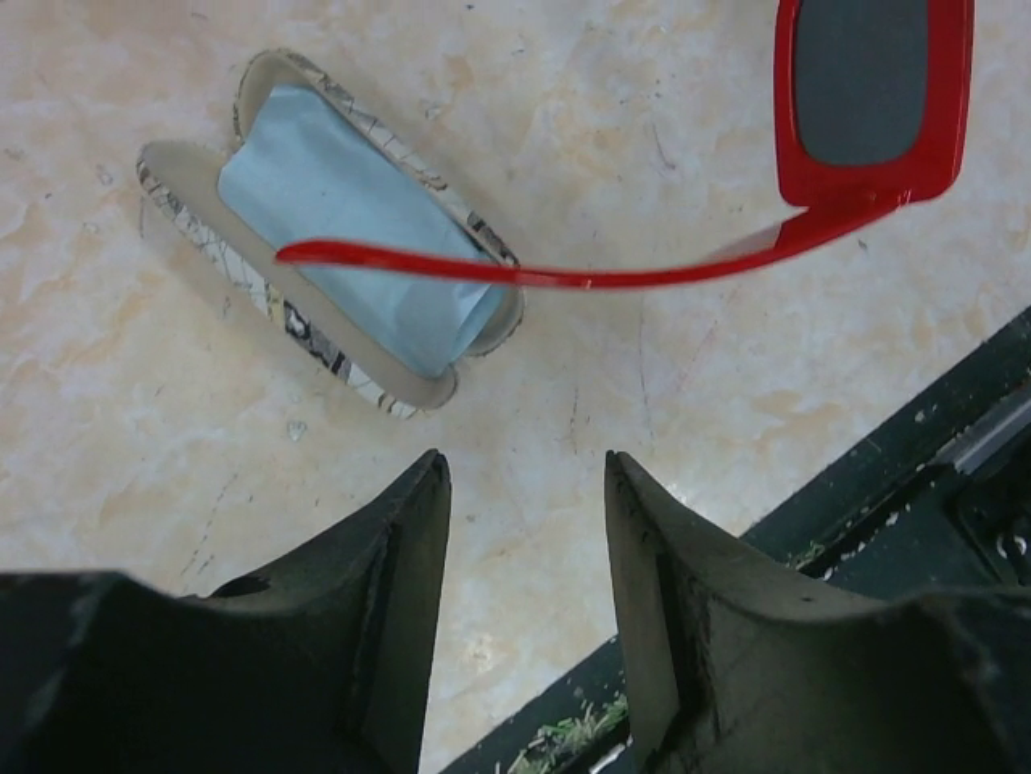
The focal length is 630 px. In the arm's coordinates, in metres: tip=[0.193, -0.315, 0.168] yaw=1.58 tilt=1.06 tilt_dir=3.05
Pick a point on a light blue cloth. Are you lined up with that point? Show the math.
Light blue cloth: at (306, 178)
Spot straight below the gripper: (476, 485)
Gap right in the picture ≈ -0.081 m
Gap up in the picture ≈ 0.136 m
Picture right, in the arm's axes = (cos(yaw), sin(yaw)) = (cos(1.58), sin(1.58)) = (-0.009, 1.000)
Picture up, in the arm's axes = (-sin(yaw), cos(yaw)) = (-1.000, -0.009)
Move = gap right × picture right + gap up × picture up = -0.081 × (-0.009, 1.000) + 0.136 × (-1.000, -0.009) = (-0.135, -0.082) m
New position = tip + move = (0.193, -0.315) + (-0.135, -0.082) = (0.058, -0.397) m
Distance to move = √((-0.135)² + (-0.082)²) = 0.158 m
Lined up (within 0.02 m)? 0.158 ≥ 0.02, so no
